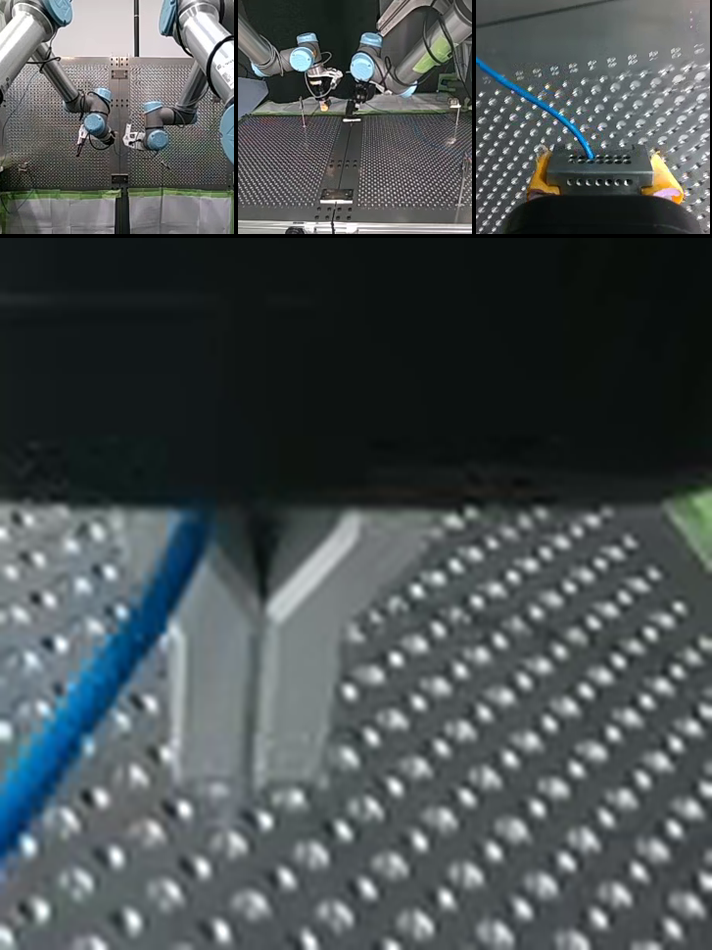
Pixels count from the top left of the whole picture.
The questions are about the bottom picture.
> Compare the spot at pixel (343,897) with the spot at pixel (585,631): which one is closer to the camera?
spot at pixel (343,897)
> Is the spot at pixel (646,947) at less than 22 cm from the camera? True or false?
false
> Which is nearer to us in this shot, the spot at pixel (665,798) or the spot at pixel (138,730)?
spot at pixel (138,730)
> Range to the spot at pixel (21,519), in centimetres? Number only.
51.1
> is the spot at pixel (157,699) further away than 110 cm from cam
True or false?
false
